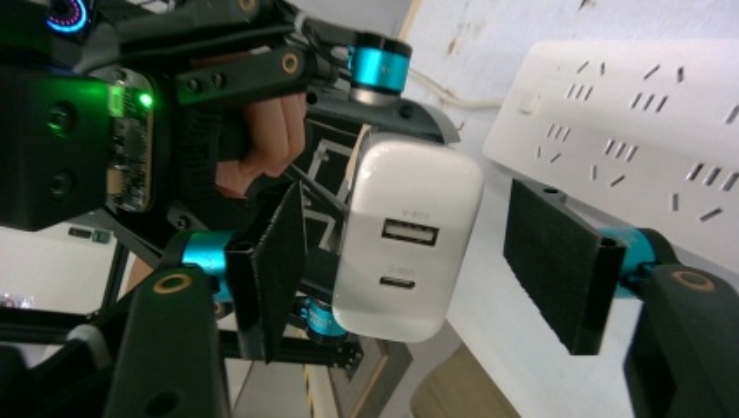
[request] Where along the depth axis is the power strip located at [628, 131], counting from the camera? No need to be exact. Don't use digits.
[reply] nineteen centimetres
[request] For my depth test, please say which of the point at [677, 89] and the point at [197, 40] is the farther object.
[reply] the point at [677, 89]
[request] State how much farther from the camera the point at [98, 258] is than the point at [699, 154]. No need to be exact. Don't use digits.
[reply] two hundred ten centimetres
[request] When you look at this photo, can you tell me which of the two, the point at [35, 100] or the point at [563, 110], is positioned farther away from the camera that took it?
[reply] the point at [563, 110]
[request] Compute the depth of the point at [258, 84] in camera coordinates. No need to be exact. Don't use digits.
[reply] eleven centimetres
